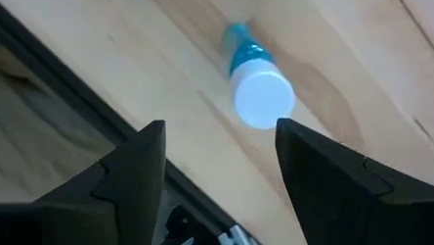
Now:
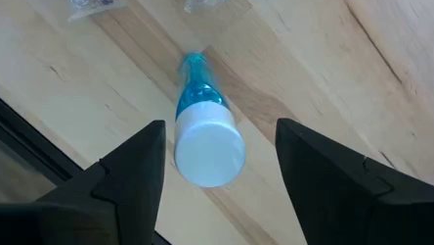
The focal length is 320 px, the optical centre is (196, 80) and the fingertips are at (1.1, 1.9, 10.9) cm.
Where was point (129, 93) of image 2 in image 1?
[178, 60]
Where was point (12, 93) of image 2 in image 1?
[75, 59]
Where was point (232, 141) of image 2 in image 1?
[283, 87]
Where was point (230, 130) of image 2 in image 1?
[280, 79]
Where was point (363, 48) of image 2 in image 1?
[399, 19]
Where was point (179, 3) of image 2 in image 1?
out of view
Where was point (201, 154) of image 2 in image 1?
[257, 97]
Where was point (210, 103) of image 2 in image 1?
[260, 60]
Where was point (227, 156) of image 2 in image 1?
[279, 97]
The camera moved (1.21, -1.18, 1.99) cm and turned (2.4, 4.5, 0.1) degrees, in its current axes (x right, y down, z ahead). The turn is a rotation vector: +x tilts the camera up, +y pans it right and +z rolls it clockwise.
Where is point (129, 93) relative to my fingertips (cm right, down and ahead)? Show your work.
Same point in image 1: (178, 60)
Lens distortion: small
Corrected for the turn = (178, 60) rotated by (-2.4, -4.5, -0.1) degrees = (153, 73)
Parallax in x = 153 - 129 = 24 px
Pixels from centre = 153 - 196 = -43 px
Depth = (focal length · move right - pixels from centre · move ahead) / parallax = (320 · 1.21 - (-43) · 1.99) / 24 = (387.2 - (-85.57)) / 24 = 472.77 / 24 = 19.7 cm
Right of the camera = (x - centre x) · depth / focal length = (129 - 196) · 19.7 / 320 = -4.1 cm
Down from the camera = (y - centre y) · depth / focal length = (93 - 80) · 19.7 / 320 = 0.8 cm
From the fingertips = (right, down, depth) - fingertips = (-4.1, 0.8, 19.7) - (1.1, 1.9, 10.9) = (-5.2, -1.1, 8.8) cm
Is that point where the fingertips would close? no
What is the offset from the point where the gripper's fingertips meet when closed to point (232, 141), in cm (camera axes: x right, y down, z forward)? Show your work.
Same point in image 1: (283, 87)
Lens distortion: small
Corrected for the turn = (283, 87) rotated by (-2.4, -4.5, -0.1) degrees = (257, 100)
Parallax in y = 100 - 141 = -41 px
Pixels from centre = 100 - 80 = 20 px
Depth = (focal length · move down - pixels from centre · move ahead) / parallax = (320 · (-1.18) - 20 · 1.99) / (-41) = (-377.6 - 39.8) / (-41) = -417.4 / (-41) = 10.2 cm
Right of the camera = (x - centre x) · depth / focal length = (232 - 196) · 10.2 / 320 = 1.1 cm
Down from the camera = (y - centre y) · depth / focal length = (141 - 80) · 10.2 / 320 = 1.9 cm
From the fingertips = (right, down, depth) - fingertips = (1.1, 1.9, 10.2) - (1.1, 1.9, 10.9) = (0.0, 0.0, -0.7) cm
Is that point where the fingertips would close? yes
